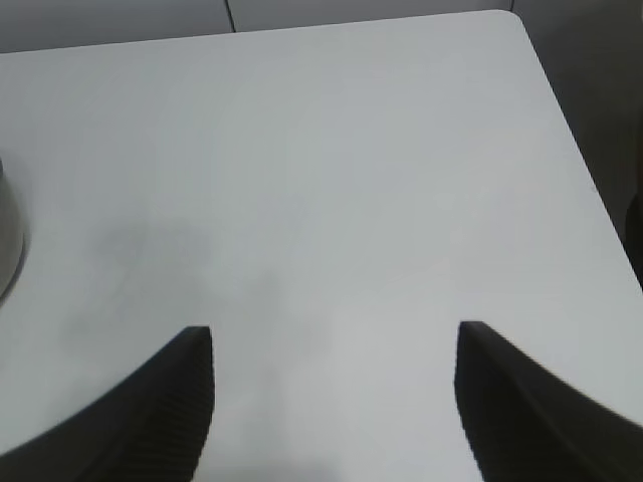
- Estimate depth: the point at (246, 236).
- Roughly 16.8 inches
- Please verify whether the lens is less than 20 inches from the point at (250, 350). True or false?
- True
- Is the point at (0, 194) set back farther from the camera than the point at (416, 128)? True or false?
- False
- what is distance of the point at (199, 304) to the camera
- Roughly 15.3 inches
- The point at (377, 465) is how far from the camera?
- Roughly 12.3 inches
